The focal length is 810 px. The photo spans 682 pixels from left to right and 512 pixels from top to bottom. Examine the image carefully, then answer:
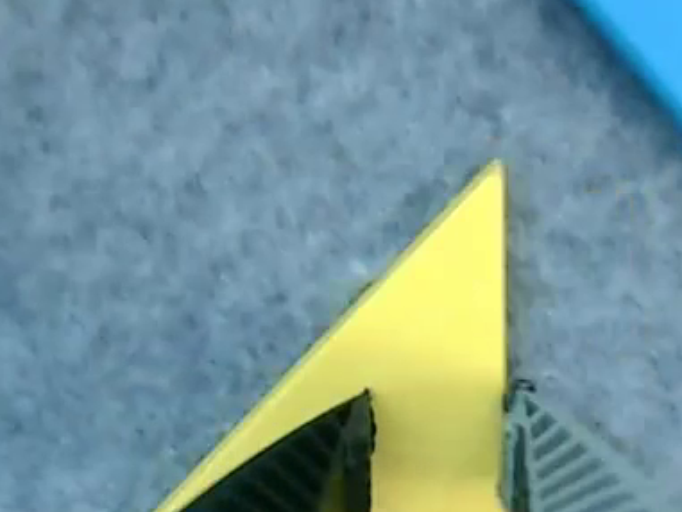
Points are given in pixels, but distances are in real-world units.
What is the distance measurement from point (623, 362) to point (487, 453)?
0.081 ft

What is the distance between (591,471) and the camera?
0.098 m

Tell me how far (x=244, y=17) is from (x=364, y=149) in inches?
0.89

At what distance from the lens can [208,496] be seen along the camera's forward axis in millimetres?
101

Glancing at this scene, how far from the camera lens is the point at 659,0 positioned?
9.1 cm

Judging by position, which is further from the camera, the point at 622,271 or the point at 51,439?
the point at 51,439

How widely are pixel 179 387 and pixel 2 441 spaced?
0.032 meters

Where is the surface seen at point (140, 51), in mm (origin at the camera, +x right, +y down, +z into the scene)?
(-26, -27, 109)

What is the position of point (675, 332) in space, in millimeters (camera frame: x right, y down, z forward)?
(48, 11, 112)

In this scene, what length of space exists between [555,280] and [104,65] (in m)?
0.068

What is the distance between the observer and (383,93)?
4.20 inches

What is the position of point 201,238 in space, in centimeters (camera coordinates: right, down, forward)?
(-2.0, -0.2, 11.8)

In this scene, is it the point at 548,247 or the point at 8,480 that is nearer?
the point at 548,247

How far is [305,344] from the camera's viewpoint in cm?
12.2

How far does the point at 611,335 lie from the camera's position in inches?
4.49

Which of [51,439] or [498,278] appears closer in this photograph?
[498,278]

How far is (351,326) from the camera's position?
0.387ft

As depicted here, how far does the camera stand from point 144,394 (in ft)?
0.422

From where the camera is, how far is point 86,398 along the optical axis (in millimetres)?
130
